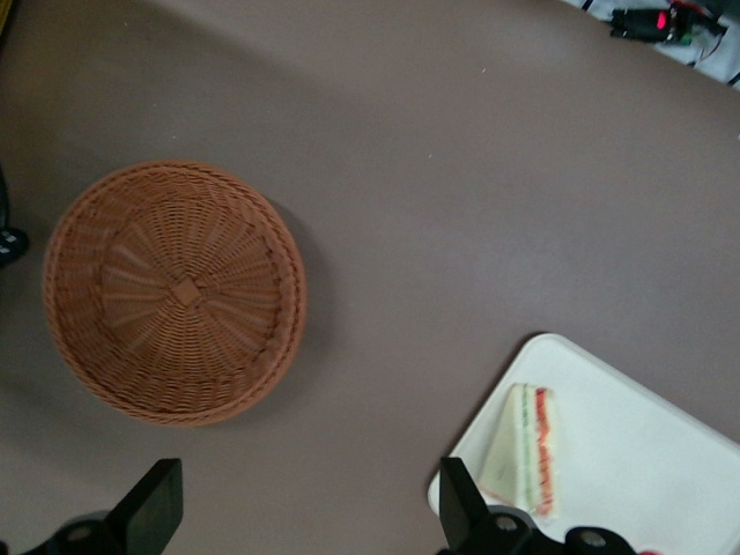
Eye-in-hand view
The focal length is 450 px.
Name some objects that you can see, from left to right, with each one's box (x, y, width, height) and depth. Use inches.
- brown wicker basket: [44, 161, 262, 265]; 20.5 in
- white cutting board: [450, 334, 290, 221]; 21.3 in

